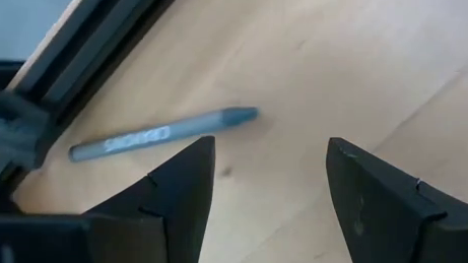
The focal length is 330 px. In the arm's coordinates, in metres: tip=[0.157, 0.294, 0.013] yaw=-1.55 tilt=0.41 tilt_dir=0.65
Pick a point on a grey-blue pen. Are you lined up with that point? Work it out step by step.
Grey-blue pen: at (216, 121)
Where the gripper would land: (283, 141)
Gap right in the picture ≈ -0.027 m
Gap up in the picture ≈ 0.009 m
Picture right, in the arm's axes = (cos(yaw), sin(yaw)) = (cos(-1.55), sin(-1.55)) = (0.021, -1.000)
Picture up, in the arm's axes = (-sin(yaw), cos(yaw)) = (1.000, 0.021)
Move = gap right × picture right + gap up × picture up = -0.027 × (0.021, -1.000) + 0.009 × (1.000, 0.021) = (0.008, 0.027) m
Goal = tip + move = (0.157, 0.294) + (0.008, 0.027) = (0.165, 0.321) m
Distance to move = √(0.008² + 0.027²) = 0.028 m
Lined up (within 0.02 m)? 0.028 ≥ 0.02, so no
